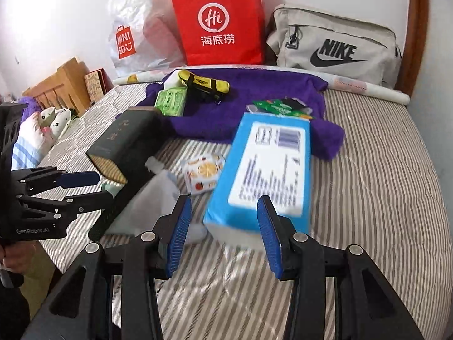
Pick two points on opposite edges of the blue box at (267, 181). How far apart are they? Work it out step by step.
Real span ≈ 8.6 cm
Edge pixels: (219, 176), (310, 187)
Apparent span = √((310 - 219)² + (187 - 176)²) = 92 px
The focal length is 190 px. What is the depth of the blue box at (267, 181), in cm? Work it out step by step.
Depth = focal length · real span / apparent span = 190 · 8.6 / 92 = 17.8 cm
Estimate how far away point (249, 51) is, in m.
0.46
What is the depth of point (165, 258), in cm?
6.7
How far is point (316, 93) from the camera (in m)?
0.32
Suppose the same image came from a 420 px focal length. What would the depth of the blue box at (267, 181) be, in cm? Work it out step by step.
Depth = focal length · real span / apparent span = 420 · 8.6 / 92 = 39.3 cm
